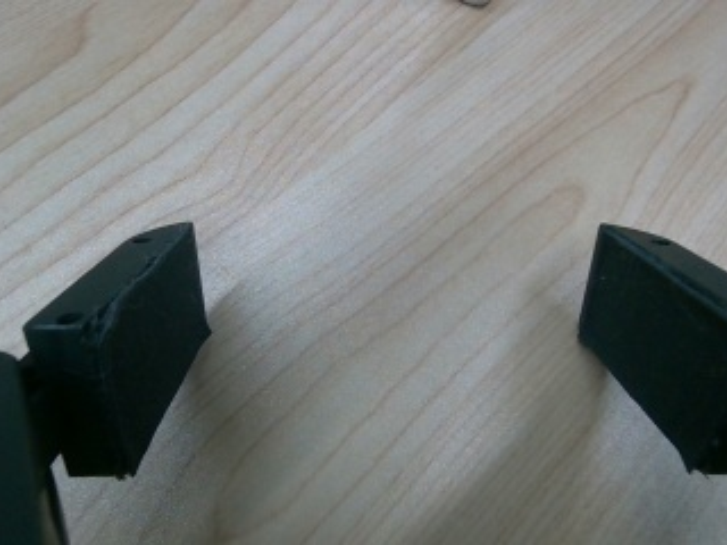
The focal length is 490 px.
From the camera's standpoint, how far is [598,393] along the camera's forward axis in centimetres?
10.0

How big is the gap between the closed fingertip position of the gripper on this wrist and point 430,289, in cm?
1.3

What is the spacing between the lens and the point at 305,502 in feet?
0.302

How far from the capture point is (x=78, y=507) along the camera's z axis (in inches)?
3.60

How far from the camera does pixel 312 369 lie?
102mm

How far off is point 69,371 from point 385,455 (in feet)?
0.189

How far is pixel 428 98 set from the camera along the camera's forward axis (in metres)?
0.129

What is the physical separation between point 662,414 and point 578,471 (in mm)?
22

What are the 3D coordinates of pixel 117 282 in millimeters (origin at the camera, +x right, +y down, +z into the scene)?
(-36, 1, 71)

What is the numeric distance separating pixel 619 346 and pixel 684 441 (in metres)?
0.018

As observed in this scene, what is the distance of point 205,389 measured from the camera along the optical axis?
100 millimetres

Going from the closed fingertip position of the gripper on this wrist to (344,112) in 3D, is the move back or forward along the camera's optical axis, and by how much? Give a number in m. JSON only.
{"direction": "forward", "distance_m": 0.019}

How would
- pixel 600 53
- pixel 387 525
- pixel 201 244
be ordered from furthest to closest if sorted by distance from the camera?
pixel 600 53 > pixel 201 244 > pixel 387 525

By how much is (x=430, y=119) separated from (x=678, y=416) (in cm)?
8.6

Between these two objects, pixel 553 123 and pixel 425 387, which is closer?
pixel 425 387

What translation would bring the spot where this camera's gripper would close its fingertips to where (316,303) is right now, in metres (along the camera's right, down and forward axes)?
(-0.015, 0.011, -0.001)

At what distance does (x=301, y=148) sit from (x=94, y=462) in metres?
0.082

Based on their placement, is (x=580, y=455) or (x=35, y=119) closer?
(x=580, y=455)

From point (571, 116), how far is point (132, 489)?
0.131 m

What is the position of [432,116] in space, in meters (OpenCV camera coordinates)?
(0.018, -0.040, 0.126)

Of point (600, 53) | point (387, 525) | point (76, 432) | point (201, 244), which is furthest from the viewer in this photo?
point (600, 53)

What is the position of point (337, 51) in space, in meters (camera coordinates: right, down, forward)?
(-0.007, -0.061, 0.135)

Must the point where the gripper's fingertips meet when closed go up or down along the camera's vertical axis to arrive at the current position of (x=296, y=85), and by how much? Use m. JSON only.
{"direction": "up", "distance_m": 0.045}

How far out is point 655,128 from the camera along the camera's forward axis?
126 mm

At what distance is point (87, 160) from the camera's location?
4.74 inches

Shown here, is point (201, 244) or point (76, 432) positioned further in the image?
point (201, 244)

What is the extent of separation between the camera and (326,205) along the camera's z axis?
0.116m
